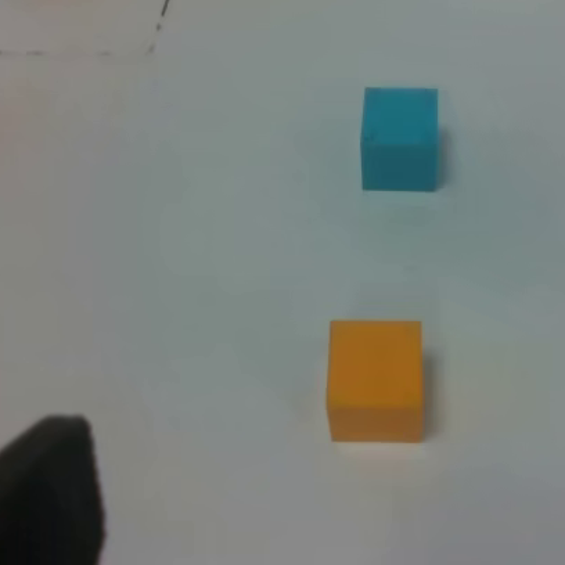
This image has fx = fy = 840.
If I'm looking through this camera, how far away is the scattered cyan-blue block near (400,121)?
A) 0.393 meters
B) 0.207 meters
A) 0.393 meters
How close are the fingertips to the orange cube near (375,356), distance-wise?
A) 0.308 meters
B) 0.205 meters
B) 0.205 meters
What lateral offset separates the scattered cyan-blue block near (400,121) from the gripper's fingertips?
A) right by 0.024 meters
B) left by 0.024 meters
A) right by 0.024 meters
